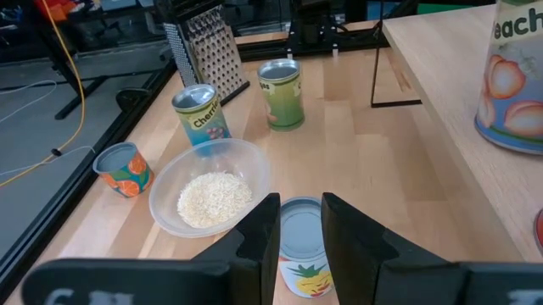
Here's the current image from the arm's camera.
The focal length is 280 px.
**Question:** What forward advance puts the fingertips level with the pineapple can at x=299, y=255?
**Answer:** About 8.8 centimeters

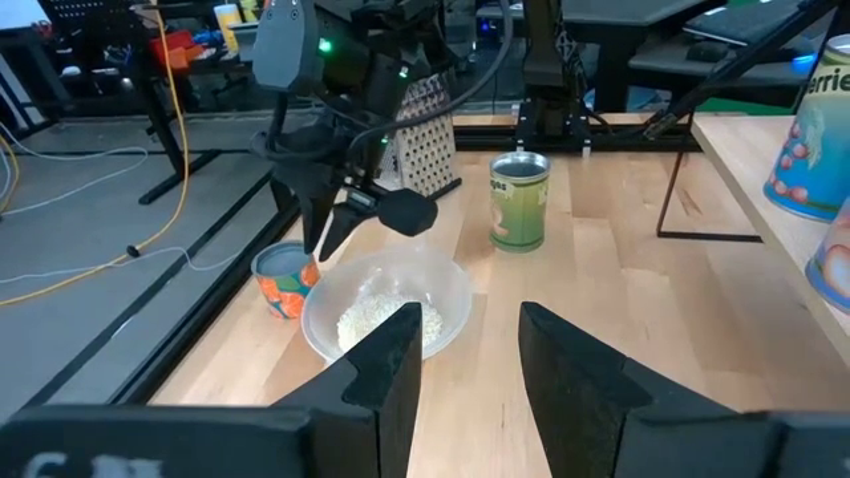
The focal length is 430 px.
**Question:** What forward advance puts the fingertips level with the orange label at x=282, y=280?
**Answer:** About 29.6 centimeters

